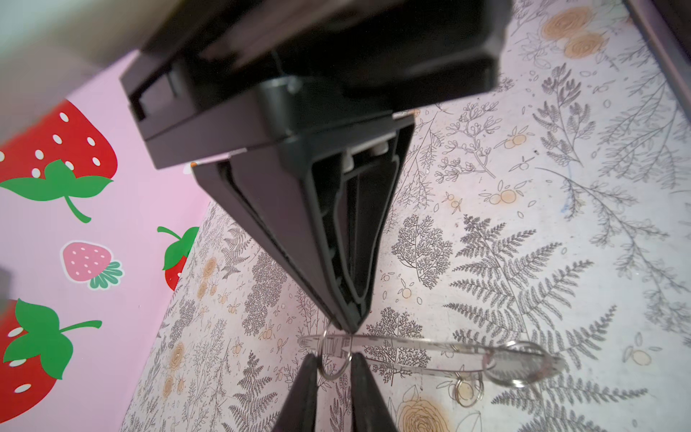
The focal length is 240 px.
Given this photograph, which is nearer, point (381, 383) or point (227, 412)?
point (381, 383)

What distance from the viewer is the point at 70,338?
41.9cm

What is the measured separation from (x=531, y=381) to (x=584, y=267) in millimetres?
83

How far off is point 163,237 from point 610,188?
703 mm

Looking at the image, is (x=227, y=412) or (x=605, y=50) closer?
(x=605, y=50)

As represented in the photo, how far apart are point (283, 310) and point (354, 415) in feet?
0.84

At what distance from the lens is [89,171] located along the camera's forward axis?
46.3cm

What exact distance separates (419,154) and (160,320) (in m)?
0.60

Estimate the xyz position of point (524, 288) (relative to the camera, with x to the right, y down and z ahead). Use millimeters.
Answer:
(145, 44, 185)

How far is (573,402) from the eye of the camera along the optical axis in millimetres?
149

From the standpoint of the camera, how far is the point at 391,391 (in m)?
0.21

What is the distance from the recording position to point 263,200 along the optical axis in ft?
0.20

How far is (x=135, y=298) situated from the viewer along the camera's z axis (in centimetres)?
49.7

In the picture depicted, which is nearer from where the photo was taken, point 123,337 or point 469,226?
point 469,226

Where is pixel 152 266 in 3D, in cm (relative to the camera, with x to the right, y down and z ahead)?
(-39.9, 7.9, 52.7)

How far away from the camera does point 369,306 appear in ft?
0.35

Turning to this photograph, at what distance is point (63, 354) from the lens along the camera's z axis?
41.0 centimetres
